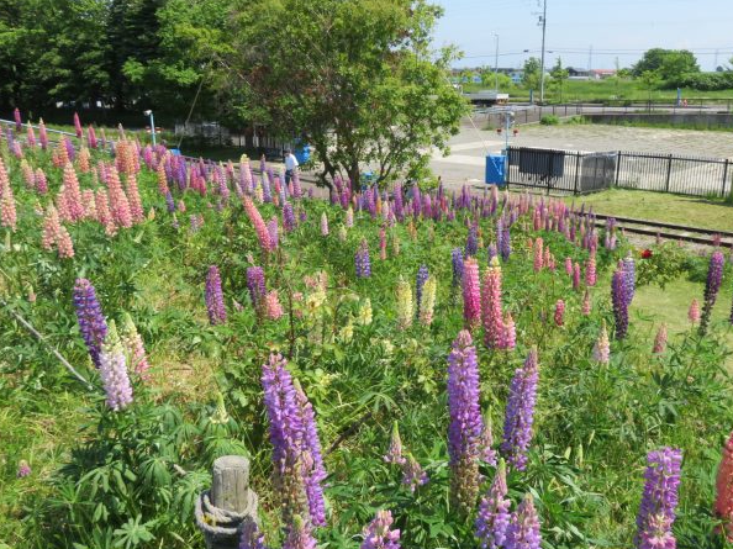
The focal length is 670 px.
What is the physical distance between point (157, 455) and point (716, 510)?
250 cm

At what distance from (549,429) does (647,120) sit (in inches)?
2319

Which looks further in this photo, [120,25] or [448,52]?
[120,25]

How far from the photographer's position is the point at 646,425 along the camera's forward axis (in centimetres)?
412

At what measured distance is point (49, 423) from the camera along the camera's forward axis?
4.51 metres

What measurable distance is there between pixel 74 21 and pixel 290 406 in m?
49.6

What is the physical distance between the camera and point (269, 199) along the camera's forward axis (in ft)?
31.8

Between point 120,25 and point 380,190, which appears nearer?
point 380,190

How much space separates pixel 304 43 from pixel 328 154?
8.86 feet

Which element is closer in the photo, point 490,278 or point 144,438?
point 144,438

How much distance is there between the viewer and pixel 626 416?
421 cm

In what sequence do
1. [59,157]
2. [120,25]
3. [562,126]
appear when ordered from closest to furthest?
1. [59,157]
2. [120,25]
3. [562,126]

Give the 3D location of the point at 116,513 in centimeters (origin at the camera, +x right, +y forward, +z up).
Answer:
(-126, 349, -121)

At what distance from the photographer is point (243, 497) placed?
2.93m

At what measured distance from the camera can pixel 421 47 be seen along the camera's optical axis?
52.1ft

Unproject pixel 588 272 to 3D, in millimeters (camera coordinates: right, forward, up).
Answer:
(2533, 7544, 29)

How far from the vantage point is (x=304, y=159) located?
19255 mm

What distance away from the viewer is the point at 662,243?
15.4 m

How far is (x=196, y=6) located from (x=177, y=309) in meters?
34.1

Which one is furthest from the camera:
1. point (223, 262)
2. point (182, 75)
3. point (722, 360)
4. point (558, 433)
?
point (182, 75)

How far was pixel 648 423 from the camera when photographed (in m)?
4.14

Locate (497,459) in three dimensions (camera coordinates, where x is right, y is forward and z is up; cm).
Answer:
(60, 302, -84)

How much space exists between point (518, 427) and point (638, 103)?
251 ft
